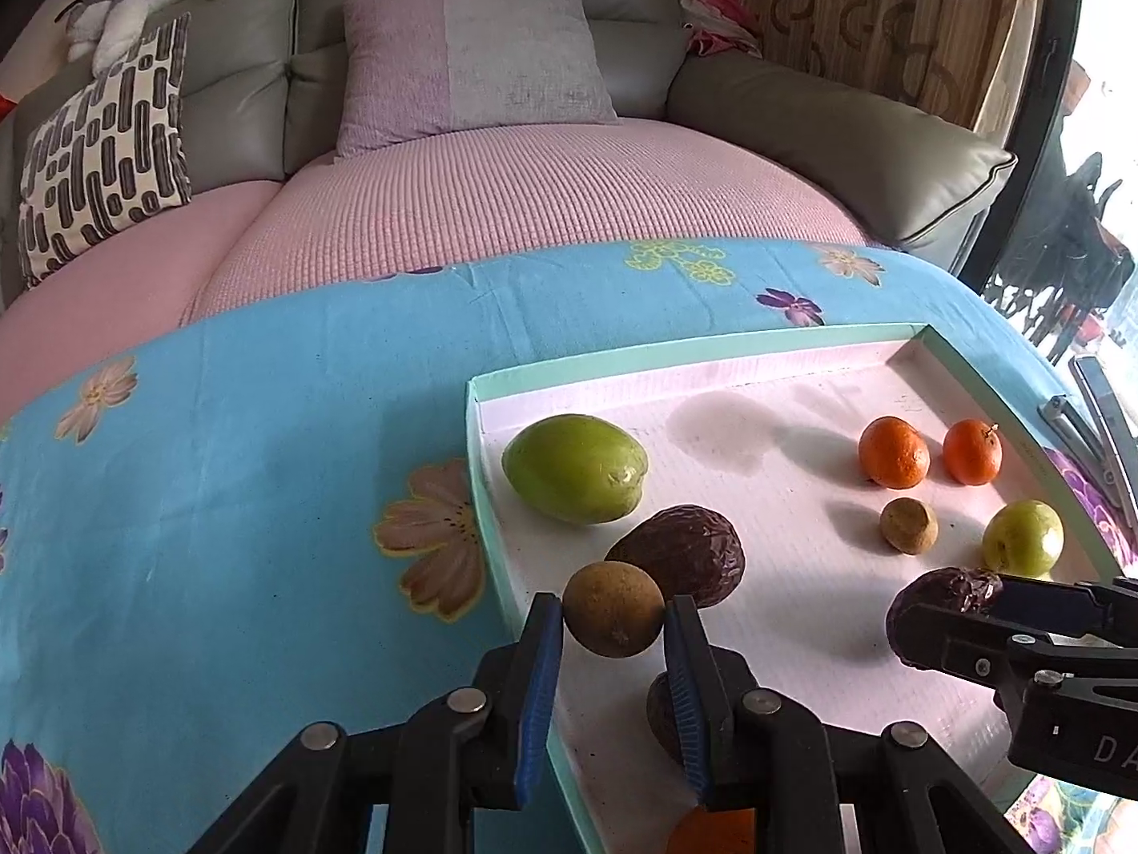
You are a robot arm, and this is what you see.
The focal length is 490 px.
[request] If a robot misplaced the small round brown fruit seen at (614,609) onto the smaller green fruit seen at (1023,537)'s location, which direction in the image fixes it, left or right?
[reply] left
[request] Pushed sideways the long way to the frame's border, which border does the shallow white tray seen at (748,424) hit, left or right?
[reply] left
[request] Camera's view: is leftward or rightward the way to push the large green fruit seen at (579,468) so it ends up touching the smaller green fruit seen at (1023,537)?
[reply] rightward
